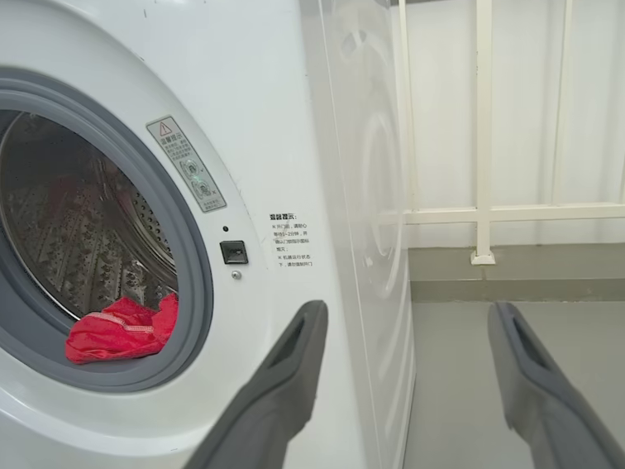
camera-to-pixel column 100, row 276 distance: 29.5 in
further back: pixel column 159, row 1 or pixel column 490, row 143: pixel column 490, row 143
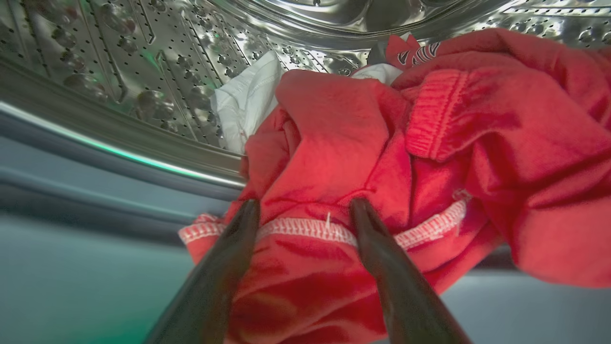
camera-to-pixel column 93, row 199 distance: 3.8 in
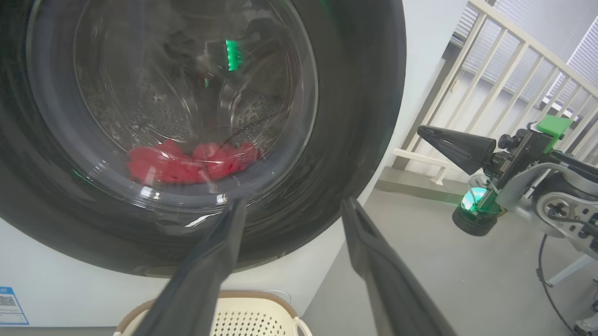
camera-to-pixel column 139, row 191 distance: 12.6 in
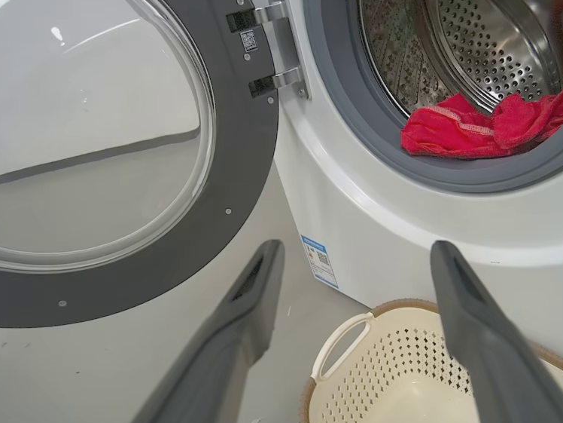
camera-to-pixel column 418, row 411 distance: 18.8 in
